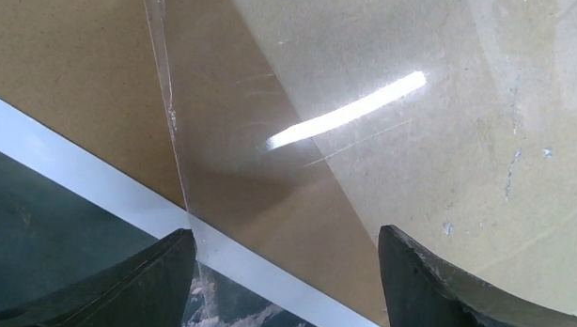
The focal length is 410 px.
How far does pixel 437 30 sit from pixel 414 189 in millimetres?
76

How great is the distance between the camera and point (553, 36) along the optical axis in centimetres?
19.4

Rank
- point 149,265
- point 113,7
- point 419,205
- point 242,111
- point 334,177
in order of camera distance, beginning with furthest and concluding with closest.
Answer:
point 419,205, point 334,177, point 242,111, point 113,7, point 149,265

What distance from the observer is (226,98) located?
0.523 feet

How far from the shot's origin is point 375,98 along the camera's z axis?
179mm

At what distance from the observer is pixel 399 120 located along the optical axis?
0.186m

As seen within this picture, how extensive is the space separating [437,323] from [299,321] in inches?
5.11

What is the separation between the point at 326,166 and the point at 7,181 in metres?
0.122

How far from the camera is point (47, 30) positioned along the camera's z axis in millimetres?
137

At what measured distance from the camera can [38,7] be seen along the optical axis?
13.4cm

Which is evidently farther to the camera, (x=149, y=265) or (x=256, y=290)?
(x=256, y=290)

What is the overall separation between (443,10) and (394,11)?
0.024 m

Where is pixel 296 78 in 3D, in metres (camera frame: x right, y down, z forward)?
(0.004, -0.035, 0.166)

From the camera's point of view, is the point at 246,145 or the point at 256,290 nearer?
the point at 246,145

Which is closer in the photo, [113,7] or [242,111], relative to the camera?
[113,7]

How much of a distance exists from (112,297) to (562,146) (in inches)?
9.33

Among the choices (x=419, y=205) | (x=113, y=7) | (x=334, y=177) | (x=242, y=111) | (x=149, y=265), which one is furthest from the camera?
(x=419, y=205)

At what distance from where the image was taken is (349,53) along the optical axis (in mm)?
169

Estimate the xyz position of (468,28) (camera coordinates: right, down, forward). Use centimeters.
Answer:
(8.3, -6.2, 18.0)

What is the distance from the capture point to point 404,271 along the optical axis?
11.1 centimetres

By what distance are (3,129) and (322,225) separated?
0.426 feet

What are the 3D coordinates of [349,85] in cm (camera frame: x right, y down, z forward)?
(2.6, -3.4, 17.4)

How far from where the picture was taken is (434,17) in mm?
175
